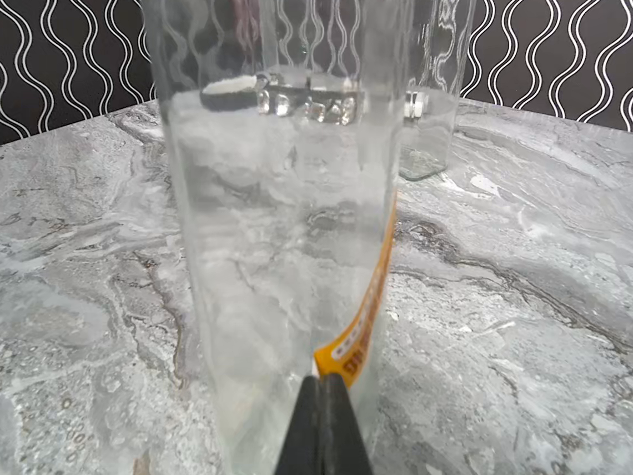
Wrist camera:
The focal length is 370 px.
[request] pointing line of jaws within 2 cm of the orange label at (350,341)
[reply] yes
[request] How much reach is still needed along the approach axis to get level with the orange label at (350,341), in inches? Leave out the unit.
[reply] 0.6
